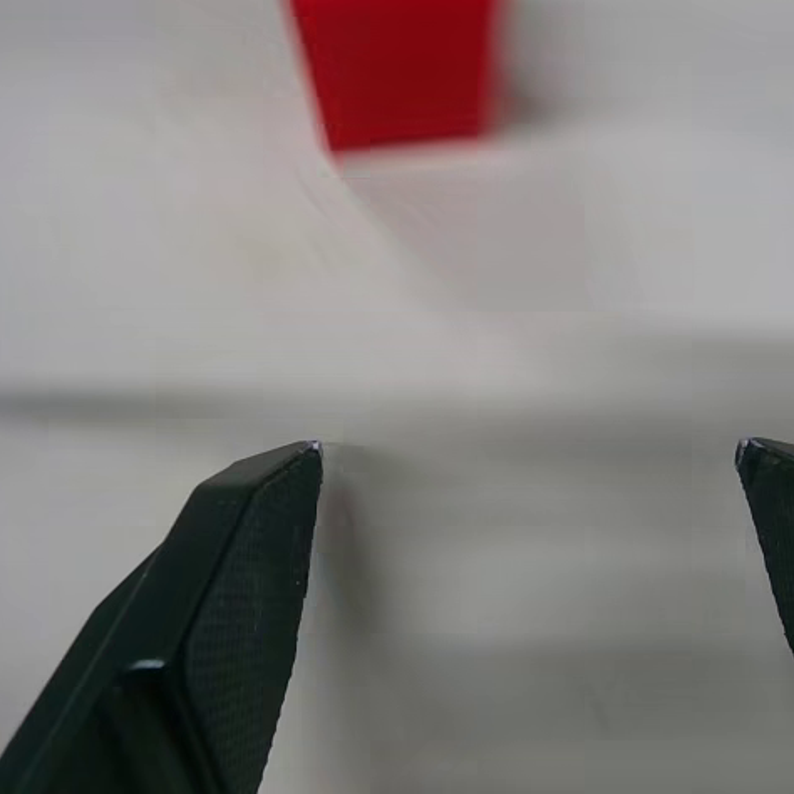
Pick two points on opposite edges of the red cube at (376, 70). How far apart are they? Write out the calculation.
True size ≈ 2.9 cm
Endpoints: (310, 70), (493, 70)
Size in the image = 493 - 310 = 183 px
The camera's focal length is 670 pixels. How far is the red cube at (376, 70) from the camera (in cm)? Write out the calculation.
Distance from the camera = focal length * true size / size in the image = 670 * 2.9 / 183 = 10.6 cm
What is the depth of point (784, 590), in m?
0.086
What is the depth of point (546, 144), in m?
0.122
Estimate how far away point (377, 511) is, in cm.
10.3
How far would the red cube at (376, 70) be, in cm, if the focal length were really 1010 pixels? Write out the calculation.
Distance from the camera = focal length * true size / size in the image = 1010 * 2.9 / 183 = 16.0 cm
